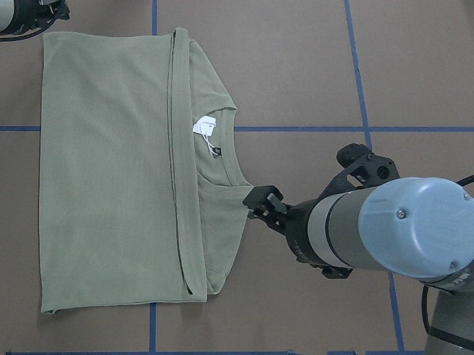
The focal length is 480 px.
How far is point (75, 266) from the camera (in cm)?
79.3
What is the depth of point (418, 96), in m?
0.931
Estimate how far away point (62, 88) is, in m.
0.910
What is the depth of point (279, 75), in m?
0.941
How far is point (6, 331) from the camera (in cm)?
76.6
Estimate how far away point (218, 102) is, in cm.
91.2
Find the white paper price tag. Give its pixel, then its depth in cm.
(205, 126), 89.7 cm
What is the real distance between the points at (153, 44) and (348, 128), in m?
0.407
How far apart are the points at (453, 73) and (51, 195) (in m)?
0.809
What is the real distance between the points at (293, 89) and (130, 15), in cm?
36.5
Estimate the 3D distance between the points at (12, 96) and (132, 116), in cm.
24.2
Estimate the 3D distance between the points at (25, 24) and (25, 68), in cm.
22.8
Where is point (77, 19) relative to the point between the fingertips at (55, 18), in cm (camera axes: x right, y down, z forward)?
1.8, -3.9, 12.0
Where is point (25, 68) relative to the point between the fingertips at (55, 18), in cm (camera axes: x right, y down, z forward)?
-7.8, 7.3, 7.6
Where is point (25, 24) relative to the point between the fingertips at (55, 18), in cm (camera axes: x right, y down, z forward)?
-1.4, 5.9, -14.2
